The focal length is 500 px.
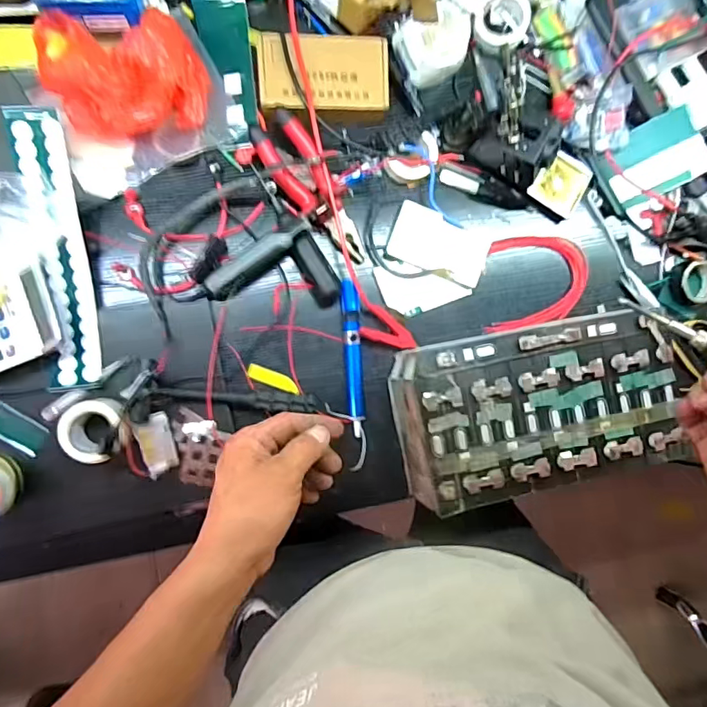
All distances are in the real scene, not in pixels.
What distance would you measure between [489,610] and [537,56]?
660mm

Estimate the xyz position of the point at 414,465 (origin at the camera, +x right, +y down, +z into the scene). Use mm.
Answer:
(70, 128, 573)

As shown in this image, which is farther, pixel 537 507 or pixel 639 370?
pixel 537 507

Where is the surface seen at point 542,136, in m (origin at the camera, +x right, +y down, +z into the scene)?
(0.223, -0.256, 0.592)

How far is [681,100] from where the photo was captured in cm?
66.5

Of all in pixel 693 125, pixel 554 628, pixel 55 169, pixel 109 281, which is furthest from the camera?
pixel 693 125

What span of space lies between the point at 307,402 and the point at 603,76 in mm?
562

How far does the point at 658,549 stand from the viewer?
1.47 m

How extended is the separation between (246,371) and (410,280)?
0.23 metres

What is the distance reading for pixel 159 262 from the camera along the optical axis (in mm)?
607

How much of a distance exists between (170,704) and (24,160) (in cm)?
51.8

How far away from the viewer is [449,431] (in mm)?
536

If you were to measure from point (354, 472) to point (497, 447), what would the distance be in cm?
18.1

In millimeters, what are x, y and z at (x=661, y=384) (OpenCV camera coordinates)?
(352, 35, 573)

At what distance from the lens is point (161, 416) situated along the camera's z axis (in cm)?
56.4

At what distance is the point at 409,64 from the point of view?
61.2 centimetres

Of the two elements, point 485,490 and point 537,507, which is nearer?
point 485,490

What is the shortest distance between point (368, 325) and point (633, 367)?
12.08 inches

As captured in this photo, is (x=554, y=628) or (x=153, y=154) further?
(x=153, y=154)

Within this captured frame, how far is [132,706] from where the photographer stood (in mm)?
304

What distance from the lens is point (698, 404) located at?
38.7 centimetres

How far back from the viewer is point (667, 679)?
50.90 inches

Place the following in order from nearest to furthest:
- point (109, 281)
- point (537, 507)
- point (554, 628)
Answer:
point (554, 628)
point (109, 281)
point (537, 507)
